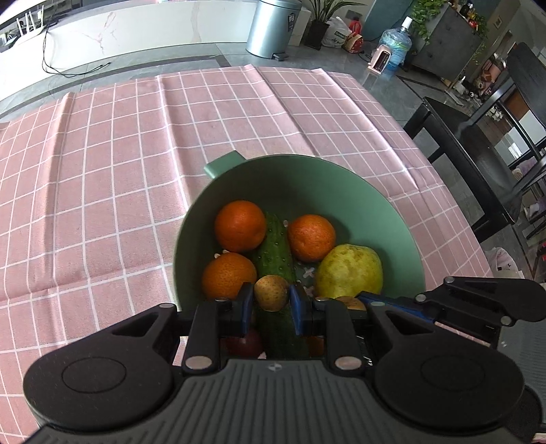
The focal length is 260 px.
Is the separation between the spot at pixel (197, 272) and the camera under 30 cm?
yes

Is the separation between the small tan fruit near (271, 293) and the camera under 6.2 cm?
no

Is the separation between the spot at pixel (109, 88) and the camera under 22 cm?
no

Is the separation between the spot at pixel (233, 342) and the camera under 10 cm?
no

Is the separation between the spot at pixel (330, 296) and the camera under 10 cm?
no

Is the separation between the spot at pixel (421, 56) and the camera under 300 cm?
yes

